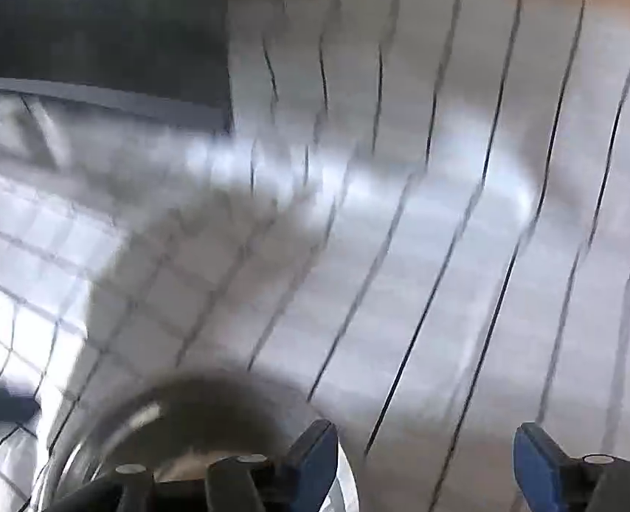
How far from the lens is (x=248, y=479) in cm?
8.8

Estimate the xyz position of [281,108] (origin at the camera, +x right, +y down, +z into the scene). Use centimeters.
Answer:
(-3.3, -13.0, 47.9)

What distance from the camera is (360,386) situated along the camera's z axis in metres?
0.358

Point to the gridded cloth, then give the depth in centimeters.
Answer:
(417, 220), 42.4 centimeters

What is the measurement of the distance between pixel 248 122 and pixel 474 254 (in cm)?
23.5

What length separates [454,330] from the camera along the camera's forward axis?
380 millimetres

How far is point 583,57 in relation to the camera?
371 millimetres

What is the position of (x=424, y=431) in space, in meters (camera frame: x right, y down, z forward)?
(0.068, 0.112, 0.332)

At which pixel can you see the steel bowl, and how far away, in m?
(181, 434), 0.317 m

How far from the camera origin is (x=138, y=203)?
1.400 feet

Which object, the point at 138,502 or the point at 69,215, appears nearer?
the point at 138,502

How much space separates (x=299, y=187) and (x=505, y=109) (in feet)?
0.583

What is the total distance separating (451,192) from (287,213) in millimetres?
133

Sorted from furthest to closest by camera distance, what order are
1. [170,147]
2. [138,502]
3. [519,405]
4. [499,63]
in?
1. [170,147]
2. [499,63]
3. [519,405]
4. [138,502]

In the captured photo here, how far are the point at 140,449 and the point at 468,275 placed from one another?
0.269m

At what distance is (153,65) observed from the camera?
0.388m

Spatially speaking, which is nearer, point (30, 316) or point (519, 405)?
point (519, 405)

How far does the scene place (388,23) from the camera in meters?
0.424

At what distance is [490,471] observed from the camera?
30.9 centimetres
